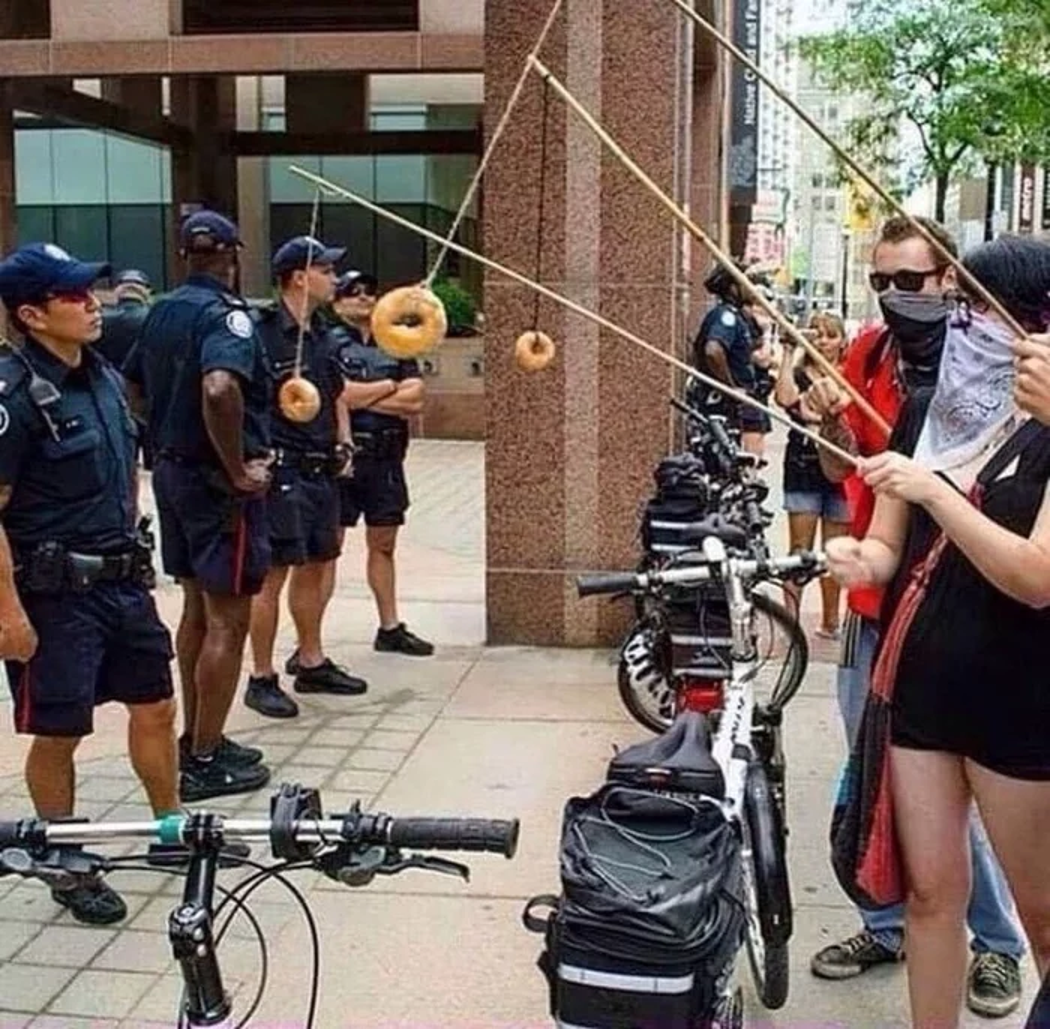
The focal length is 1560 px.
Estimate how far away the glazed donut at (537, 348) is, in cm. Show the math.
Opposite edges: (534, 330), (534, 372)
Actual size ≈ 12.9 cm
Size in pixels = 372 - 330 = 42 px
Distance = focal length · actual size / size in pixels = 1560 · 12.9 / 42 = 479.1 cm
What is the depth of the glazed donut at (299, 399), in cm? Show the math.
Opposite edges: (298, 374), (298, 423)
Actual size ≈ 17.1 cm
Size in pixels = 423 - 374 = 49 px
Distance = focal length · actual size / size in pixels = 1560 · 17.1 / 49 = 544.4 cm
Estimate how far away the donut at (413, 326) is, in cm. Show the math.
Opposite edges: (370, 322), (447, 322)
Actual size ≈ 18.4 cm
Size in pixels = 447 - 370 = 77 px
Distance = focal length · actual size / size in pixels = 1560 · 18.4 / 77 = 372.8 cm
